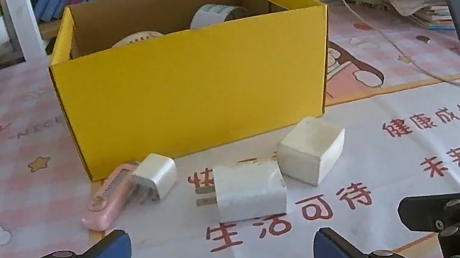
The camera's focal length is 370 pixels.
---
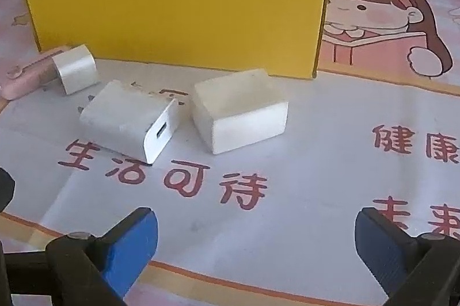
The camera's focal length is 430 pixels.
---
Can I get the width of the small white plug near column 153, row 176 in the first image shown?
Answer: 3.2 cm.
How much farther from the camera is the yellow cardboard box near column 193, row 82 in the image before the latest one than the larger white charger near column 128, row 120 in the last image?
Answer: 4.5 cm.
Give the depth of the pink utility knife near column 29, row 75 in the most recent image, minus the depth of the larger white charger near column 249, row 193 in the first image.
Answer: 4.4 cm.
